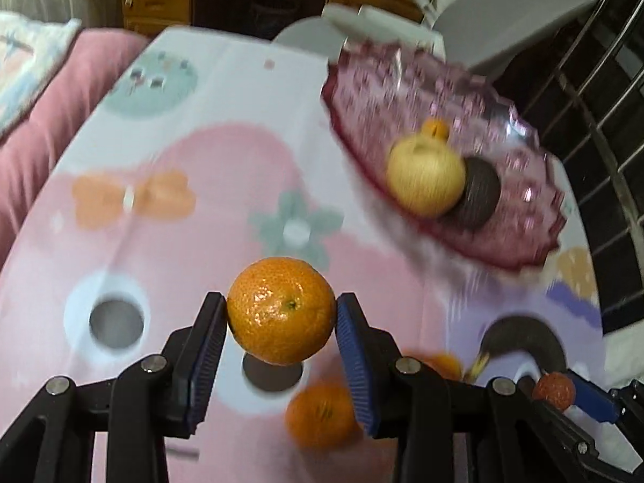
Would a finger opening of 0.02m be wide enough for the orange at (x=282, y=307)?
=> No
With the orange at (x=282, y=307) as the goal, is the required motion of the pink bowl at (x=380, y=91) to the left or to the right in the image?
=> left
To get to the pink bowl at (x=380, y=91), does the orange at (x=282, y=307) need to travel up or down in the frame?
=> up
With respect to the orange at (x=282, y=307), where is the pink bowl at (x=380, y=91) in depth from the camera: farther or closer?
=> farther
